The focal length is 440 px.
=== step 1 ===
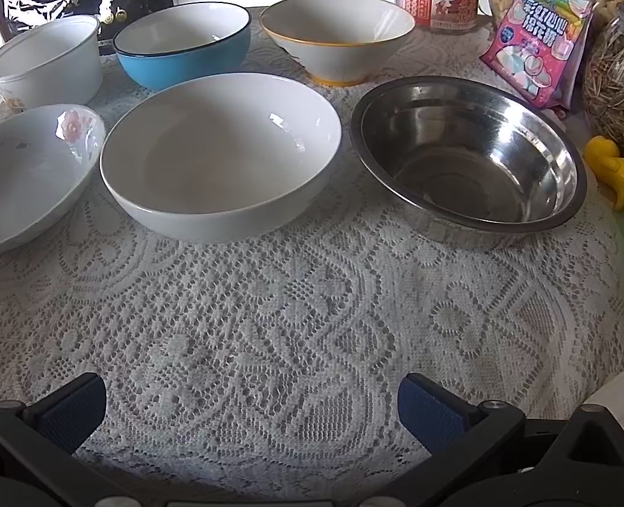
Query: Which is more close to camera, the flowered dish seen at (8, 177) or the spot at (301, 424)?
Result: the spot at (301, 424)
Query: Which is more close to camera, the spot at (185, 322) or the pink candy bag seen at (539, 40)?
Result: the spot at (185, 322)
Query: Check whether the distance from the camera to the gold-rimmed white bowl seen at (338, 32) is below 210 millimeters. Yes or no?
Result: no
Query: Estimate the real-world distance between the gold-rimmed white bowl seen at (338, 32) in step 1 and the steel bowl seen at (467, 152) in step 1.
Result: about 209 millimeters
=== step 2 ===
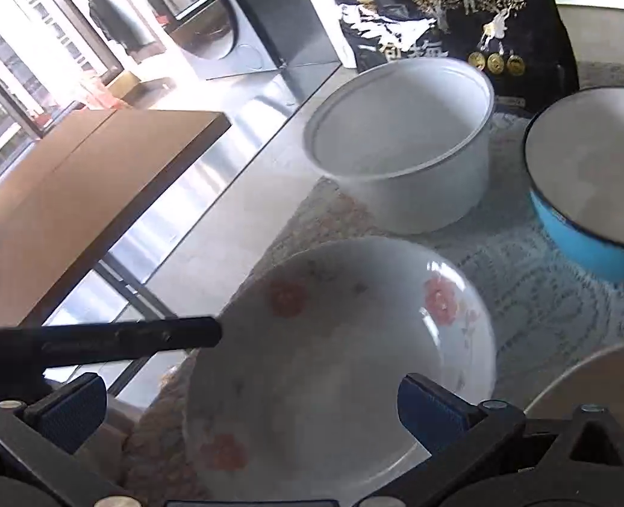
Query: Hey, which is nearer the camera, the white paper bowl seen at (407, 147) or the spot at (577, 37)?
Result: the white paper bowl seen at (407, 147)
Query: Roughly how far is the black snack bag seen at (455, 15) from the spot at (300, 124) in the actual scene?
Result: about 1087 millimeters
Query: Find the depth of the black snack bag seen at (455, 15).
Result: about 333 millimeters
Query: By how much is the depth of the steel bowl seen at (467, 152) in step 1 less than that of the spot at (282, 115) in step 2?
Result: 1129 millimeters
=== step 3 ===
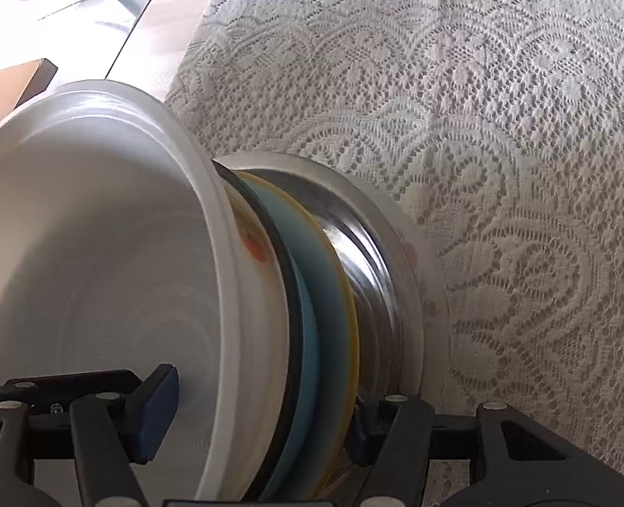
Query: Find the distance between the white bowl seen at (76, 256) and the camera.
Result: about 169 millimeters
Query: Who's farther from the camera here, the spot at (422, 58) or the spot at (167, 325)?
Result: the spot at (422, 58)
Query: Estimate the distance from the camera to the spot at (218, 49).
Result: about 355 millimeters
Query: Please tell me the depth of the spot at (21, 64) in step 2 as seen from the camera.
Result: about 2108 millimeters
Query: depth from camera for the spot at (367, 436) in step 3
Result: about 92 millimeters
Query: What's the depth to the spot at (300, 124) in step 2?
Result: about 1389 millimeters
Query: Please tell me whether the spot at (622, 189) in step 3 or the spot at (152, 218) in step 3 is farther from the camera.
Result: the spot at (622, 189) in step 3
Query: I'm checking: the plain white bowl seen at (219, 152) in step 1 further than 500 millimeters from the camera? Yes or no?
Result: no
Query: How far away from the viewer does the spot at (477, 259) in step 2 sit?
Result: about 297 millimeters
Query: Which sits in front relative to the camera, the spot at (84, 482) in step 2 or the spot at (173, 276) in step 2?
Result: the spot at (84, 482) in step 2
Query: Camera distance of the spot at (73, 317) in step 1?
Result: about 260 millimeters
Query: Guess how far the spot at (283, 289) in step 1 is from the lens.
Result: about 275 millimeters
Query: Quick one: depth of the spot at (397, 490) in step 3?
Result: about 61 millimeters
